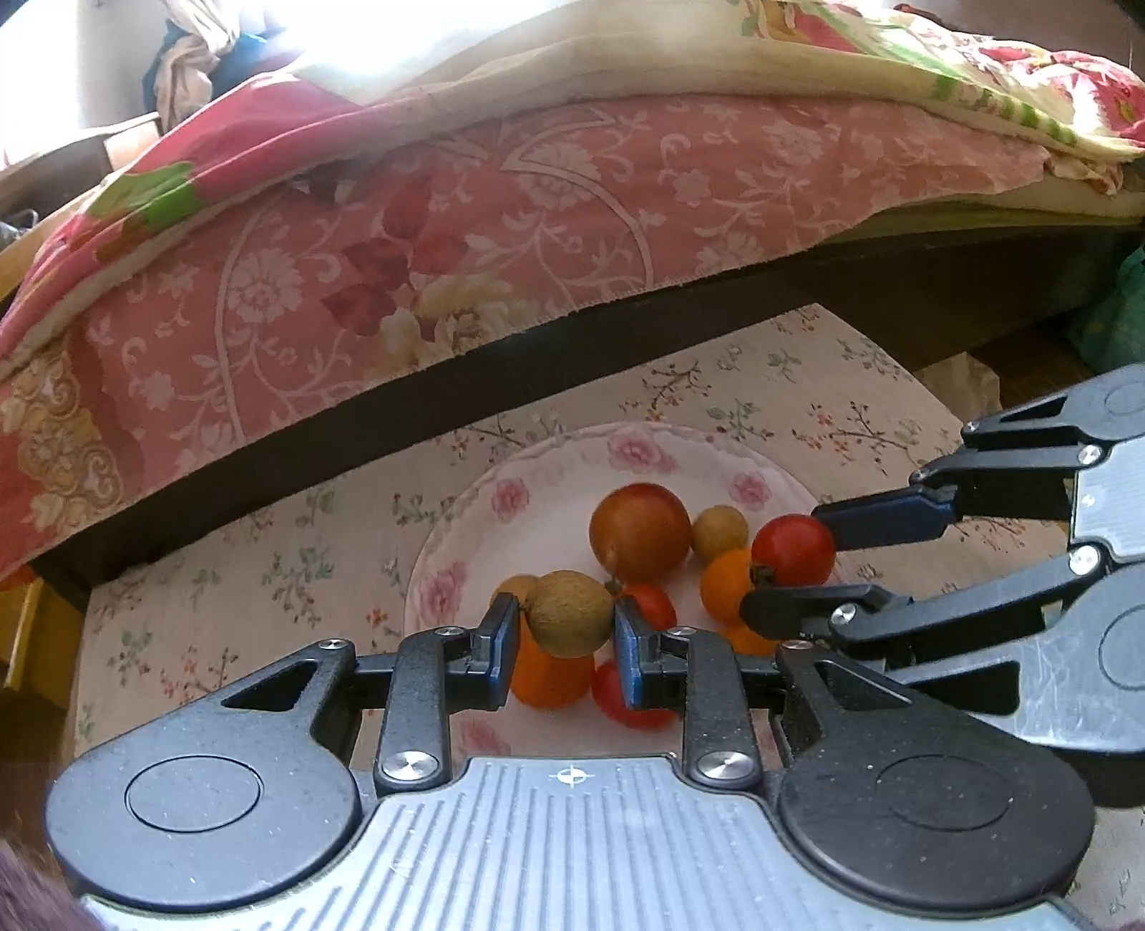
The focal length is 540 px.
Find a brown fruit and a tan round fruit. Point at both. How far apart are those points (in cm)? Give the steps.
Brown fruit: pixel (642, 528), depth ≈ 21.1 cm
Tan round fruit: pixel (566, 606), depth ≈ 14.7 cm
Gap across the image ≈ 3.4 cm
Depth gap = 21.1 - 14.7 = 6.4 cm
Distance = √(gap across the image² + depth gap²) = √(3.4² + 6.4²) = 7.2 cm
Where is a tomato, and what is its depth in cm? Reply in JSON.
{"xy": [796, 544], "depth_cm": 16.3}
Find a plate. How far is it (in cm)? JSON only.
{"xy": [522, 518], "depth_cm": 25.1}
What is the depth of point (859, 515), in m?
0.159
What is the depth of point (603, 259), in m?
0.277
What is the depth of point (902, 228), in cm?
33.4
